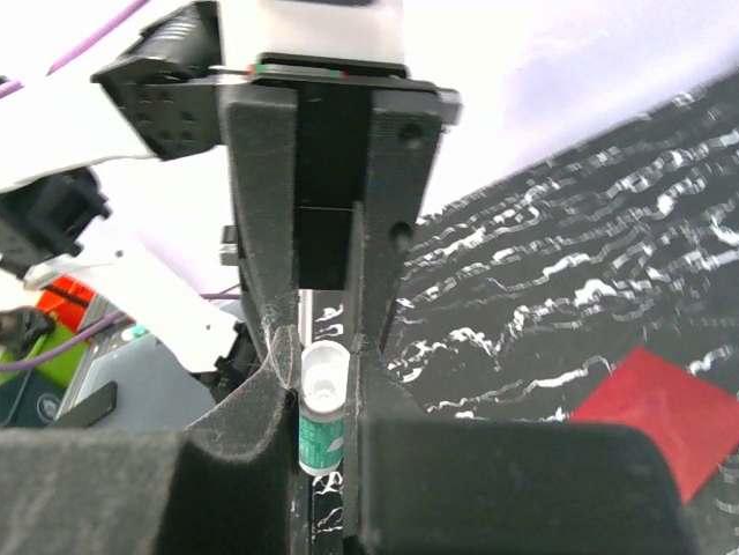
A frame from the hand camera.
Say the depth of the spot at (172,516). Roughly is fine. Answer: 3 centimeters, roughly.
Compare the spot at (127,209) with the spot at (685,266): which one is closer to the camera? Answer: The spot at (685,266) is closer to the camera.
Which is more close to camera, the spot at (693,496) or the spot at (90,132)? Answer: The spot at (90,132) is in front.
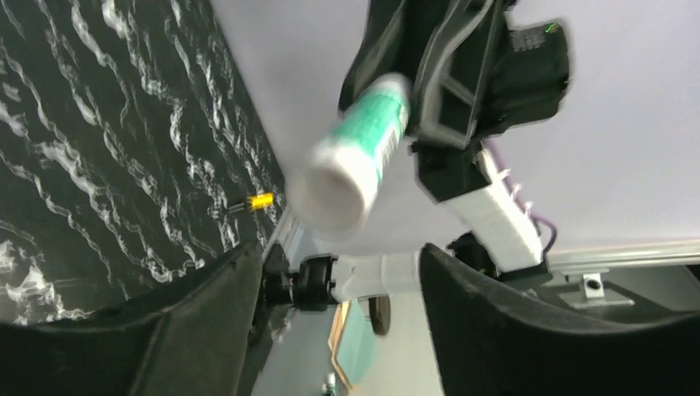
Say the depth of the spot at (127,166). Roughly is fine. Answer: 40 centimeters, roughly.
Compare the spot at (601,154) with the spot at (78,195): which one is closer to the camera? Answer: The spot at (78,195) is closer to the camera.
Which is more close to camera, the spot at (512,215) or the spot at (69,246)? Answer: The spot at (69,246) is in front.
